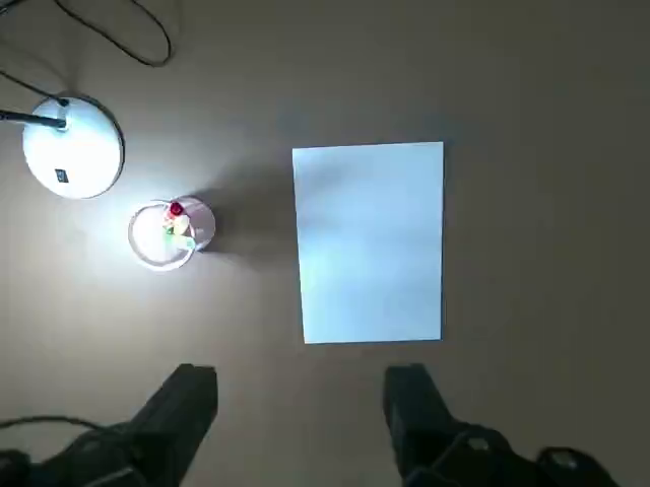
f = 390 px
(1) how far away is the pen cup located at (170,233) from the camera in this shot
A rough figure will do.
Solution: 51 centimeters
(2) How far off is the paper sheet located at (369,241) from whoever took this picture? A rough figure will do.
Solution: 58 centimeters
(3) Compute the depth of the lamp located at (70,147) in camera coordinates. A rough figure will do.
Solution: 53 centimeters
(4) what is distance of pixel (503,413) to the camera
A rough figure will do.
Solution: 63 centimeters
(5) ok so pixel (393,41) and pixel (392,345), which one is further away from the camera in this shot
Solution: pixel (392,345)
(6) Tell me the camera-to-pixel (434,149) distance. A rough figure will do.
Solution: 55 centimeters
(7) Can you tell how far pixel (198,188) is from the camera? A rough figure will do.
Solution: 57 centimeters
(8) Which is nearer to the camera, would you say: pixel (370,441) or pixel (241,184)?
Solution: pixel (241,184)
